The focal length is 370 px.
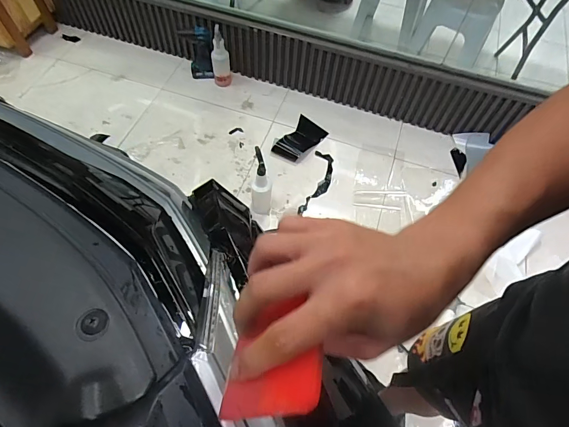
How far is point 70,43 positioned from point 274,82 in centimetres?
109.8

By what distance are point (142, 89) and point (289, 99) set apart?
736 millimetres

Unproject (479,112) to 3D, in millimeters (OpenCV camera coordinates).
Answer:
(853, -439, 1595)

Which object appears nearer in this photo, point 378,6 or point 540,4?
point 540,4

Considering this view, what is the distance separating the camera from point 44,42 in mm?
1966

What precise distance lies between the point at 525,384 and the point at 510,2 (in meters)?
1.843

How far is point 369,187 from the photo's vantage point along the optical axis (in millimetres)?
1607

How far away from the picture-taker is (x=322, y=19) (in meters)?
2.288

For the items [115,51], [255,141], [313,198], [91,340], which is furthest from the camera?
[115,51]

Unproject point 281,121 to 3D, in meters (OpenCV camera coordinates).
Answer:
(-0.013, -0.448, 1.776)

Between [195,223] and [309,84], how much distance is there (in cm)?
155.2

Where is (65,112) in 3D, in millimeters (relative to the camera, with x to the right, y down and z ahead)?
(-1045, -483, 1747)

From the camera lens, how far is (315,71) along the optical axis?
1746mm

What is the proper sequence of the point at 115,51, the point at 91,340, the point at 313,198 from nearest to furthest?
1. the point at 91,340
2. the point at 313,198
3. the point at 115,51

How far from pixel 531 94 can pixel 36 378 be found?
182.5 centimetres

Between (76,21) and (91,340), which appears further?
(76,21)

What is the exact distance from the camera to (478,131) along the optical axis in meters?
1.672

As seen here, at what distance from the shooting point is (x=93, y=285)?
276 millimetres

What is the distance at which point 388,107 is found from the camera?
5.746 ft

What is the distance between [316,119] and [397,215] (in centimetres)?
63.5

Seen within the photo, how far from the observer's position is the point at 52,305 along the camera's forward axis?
26.7 centimetres

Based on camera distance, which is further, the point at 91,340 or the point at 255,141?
the point at 255,141

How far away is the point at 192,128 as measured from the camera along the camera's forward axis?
1712 mm
